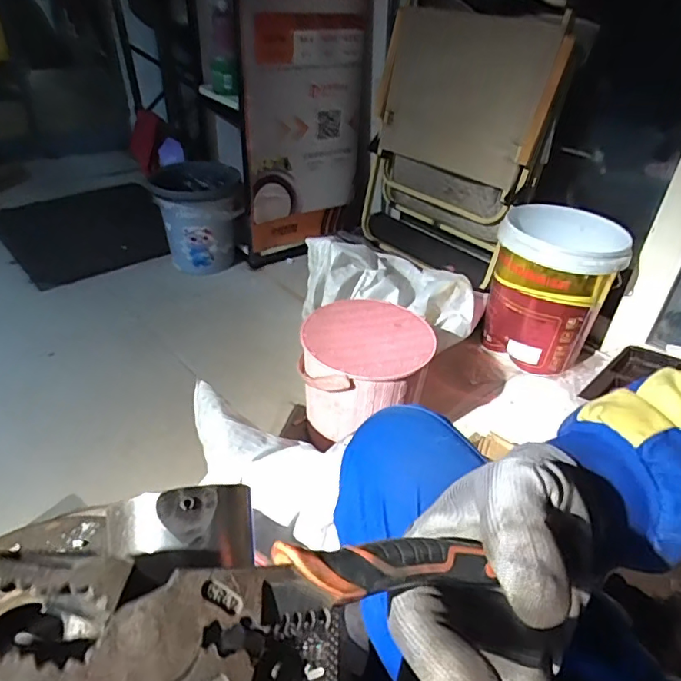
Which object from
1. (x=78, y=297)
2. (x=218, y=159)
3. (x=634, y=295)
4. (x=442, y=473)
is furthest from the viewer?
(x=218, y=159)

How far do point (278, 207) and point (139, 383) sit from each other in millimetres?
696

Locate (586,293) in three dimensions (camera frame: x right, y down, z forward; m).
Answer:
(0.513, -0.097, 1.094)

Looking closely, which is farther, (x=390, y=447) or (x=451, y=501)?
(x=390, y=447)

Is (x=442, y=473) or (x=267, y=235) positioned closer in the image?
(x=442, y=473)

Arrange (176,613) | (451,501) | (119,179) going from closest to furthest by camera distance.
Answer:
(176,613)
(451,501)
(119,179)

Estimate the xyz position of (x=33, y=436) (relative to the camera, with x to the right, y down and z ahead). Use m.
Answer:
(-0.635, 0.199, 1.085)

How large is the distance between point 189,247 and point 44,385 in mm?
558

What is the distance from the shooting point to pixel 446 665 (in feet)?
0.51

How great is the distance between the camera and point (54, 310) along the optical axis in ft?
4.55

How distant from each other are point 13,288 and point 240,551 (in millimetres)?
1547

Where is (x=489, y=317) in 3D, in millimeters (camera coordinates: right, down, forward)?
(373, -59, 1311)

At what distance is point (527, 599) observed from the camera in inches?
6.66

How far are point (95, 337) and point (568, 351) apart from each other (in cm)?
114.5

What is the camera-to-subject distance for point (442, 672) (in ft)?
0.51

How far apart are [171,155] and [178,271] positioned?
1.690 feet

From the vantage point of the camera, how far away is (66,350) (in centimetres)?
127.8

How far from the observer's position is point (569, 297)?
3.649 ft

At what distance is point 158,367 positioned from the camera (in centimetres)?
124.8

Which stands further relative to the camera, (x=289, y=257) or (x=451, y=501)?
(x=289, y=257)

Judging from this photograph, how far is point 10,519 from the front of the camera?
0.92m

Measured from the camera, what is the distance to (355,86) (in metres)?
1.47

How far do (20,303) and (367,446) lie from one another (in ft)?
4.24
